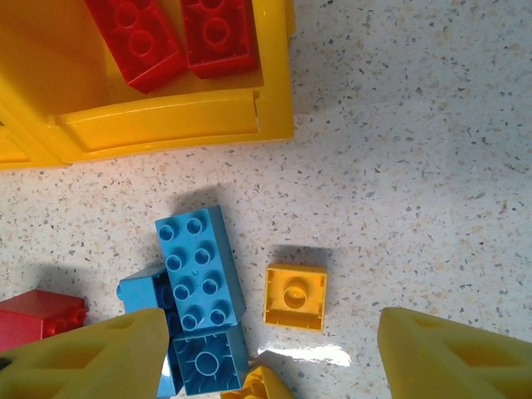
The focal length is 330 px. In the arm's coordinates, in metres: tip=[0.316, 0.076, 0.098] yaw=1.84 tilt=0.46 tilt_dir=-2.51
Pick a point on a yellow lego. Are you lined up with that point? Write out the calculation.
Yellow lego: at (296, 288)
Where the gripper would land: (297, 264)
Offset right in the picture ≈ 0.000 m
Offset up in the picture ≈ -0.012 m
Picture right, in the arm's axes = (cos(yaw), sin(yaw)) = (cos(1.84), sin(1.84)) = (-0.266, 0.964)
Picture up, in the arm's axes = (-sin(yaw), cos(yaw)) = (-0.964, -0.266)
Move = offset right · picture right + offset up · picture up = 0.000 · (-0.266, 0.964) + (-0.012) · (-0.964, -0.266) = (0.012, 0.003) m
Goal = tip + move = (0.316, 0.076) + (0.012, 0.003) = (0.328, 0.079) m
Distance to move = √(0.012² + 0.003²) = 0.012 m
Lined up (within 0.02 m)? 0.012 < 0.02, so yes
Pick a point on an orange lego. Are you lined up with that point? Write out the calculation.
Orange lego: at (263, 384)
Where the gripper would land: (297, 264)
Offset right in the picture ≈ -0.020 m
Offset up in the picture ≈ -0.069 m
Picture right, in the arm's axes = (cos(yaw), sin(yaw)) = (cos(1.84), sin(1.84)) = (-0.266, 0.964)
Picture up, in the arm's axes = (-sin(yaw), cos(yaw)) = (-0.964, -0.266)
Move = offset right · picture right + offset up · picture up = -0.020 · (-0.266, 0.964) + (-0.069) · (-0.964, -0.266) = (0.072, -0.001) m
Goal = tip + move = (0.316, 0.076) + (0.072, -0.001) = (0.388, 0.075) m
Distance to move = √(0.072² + (-0.001)²) = 0.072 m
Lined up (within 0.02 m)? 0.072 ≥ 0.02, so no
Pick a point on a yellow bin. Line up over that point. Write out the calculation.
Yellow bin: at (71, 110)
Where the gripper would land: (297, 264)
Offset right in the picture ≈ -0.107 m
Offset up in the picture ≈ 0.079 m
Picture right, in the arm's axes = (cos(yaw), sin(yaw)) = (cos(1.84), sin(1.84)) = (-0.266, 0.964)
Picture up, in the arm's axes = (-sin(yaw), cos(yaw)) = (-0.964, -0.266)
Move = offset right · picture right + offset up · picture up = -0.107 · (-0.266, 0.964) + 0.079 · (-0.964, -0.266) = (-0.048, -0.124) m
Goal = tip + move = (0.316, 0.076) + (-0.048, -0.124) = (0.268, -0.048) m
Distance to move = √((-0.048)² + (-0.124)²) = 0.133 m
Lined up already (within 0.02 m)? 0.133 ≥ 0.02, so no
